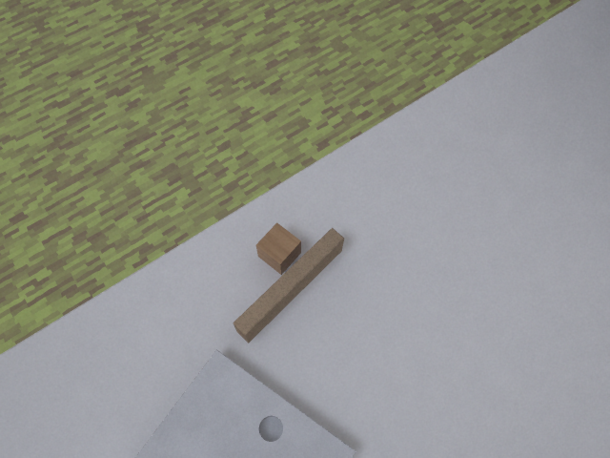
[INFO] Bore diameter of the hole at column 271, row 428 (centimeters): 1.6
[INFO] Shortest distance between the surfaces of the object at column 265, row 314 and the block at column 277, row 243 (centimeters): 0.8
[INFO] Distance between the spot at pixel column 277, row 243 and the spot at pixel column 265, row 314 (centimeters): 5.7
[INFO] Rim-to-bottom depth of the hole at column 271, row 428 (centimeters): 1.0
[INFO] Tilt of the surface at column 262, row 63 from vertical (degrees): 90
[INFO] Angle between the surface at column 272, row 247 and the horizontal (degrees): 0
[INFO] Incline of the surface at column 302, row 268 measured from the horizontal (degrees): 1
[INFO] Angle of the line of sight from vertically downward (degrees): 24
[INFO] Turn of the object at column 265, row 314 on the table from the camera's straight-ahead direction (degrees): 43
